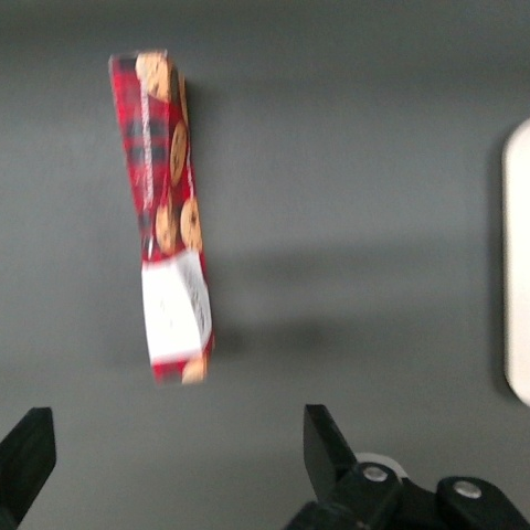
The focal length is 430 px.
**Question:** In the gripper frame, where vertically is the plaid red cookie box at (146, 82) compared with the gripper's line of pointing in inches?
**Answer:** 6.2 inches up.

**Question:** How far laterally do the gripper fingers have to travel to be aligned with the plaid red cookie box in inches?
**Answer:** 1.1 inches left.

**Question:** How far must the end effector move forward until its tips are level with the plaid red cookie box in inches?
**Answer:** Approximately 6.0 inches.

